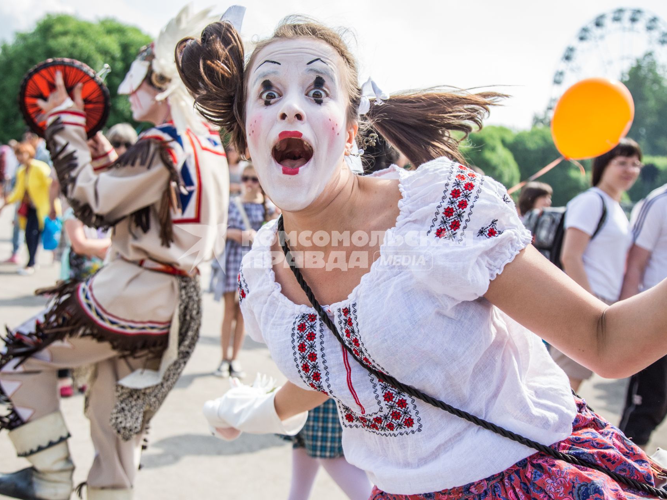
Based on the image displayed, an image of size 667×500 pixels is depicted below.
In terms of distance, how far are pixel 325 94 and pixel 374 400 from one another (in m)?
0.78

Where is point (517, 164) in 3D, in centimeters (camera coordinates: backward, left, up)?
(-2790, -911, 424)

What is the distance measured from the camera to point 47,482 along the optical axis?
2.32 m

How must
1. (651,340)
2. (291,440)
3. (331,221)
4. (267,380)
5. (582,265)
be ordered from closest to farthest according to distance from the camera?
(651,340), (331,221), (267,380), (291,440), (582,265)

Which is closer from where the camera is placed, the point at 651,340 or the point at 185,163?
the point at 651,340

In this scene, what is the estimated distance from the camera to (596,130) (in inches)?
143

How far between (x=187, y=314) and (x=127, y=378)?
387 mm

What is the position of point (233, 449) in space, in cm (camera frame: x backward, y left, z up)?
(-337, 60, -121)

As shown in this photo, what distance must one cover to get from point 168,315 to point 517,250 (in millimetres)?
1815

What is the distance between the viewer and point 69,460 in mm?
2391

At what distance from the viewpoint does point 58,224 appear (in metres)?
6.02

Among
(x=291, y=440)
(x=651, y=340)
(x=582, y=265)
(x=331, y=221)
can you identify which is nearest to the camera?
(x=651, y=340)

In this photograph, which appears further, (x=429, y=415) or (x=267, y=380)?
(x=267, y=380)

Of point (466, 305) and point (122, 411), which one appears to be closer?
point (466, 305)

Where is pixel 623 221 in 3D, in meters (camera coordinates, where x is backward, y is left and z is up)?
(-3.50, -1.79, 0.18)

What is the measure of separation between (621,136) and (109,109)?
3.09 metres

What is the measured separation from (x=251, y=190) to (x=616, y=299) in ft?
9.83

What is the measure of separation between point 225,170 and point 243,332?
2404 mm

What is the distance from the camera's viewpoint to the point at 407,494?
1327 mm

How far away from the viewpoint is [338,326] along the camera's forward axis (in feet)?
4.41

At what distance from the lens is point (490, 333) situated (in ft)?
4.20

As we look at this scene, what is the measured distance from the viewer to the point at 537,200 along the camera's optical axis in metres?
4.63

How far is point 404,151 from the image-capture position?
64.7 inches
